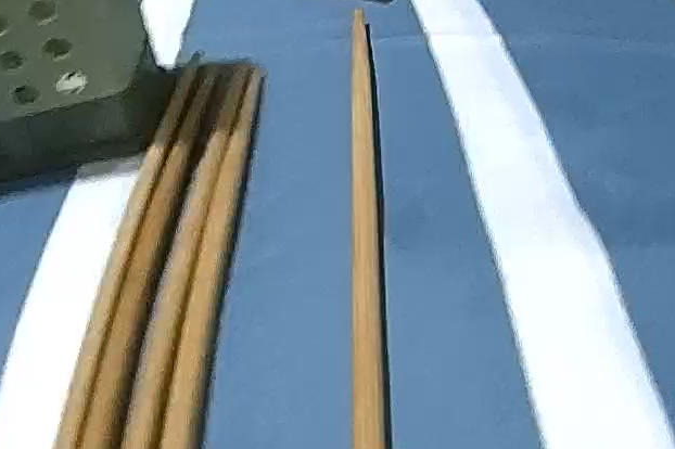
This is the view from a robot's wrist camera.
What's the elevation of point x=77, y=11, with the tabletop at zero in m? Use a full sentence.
Point x=77, y=11 is 0.056 metres above the tabletop.
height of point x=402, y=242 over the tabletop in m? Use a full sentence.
Measured up from the tabletop, point x=402, y=242 is at 0.000 metres.
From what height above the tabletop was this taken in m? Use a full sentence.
The camera is 0.125 metres above the tabletop.
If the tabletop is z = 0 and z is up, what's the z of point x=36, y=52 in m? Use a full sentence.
Point x=36, y=52 is 0.045 metres above the tabletop.
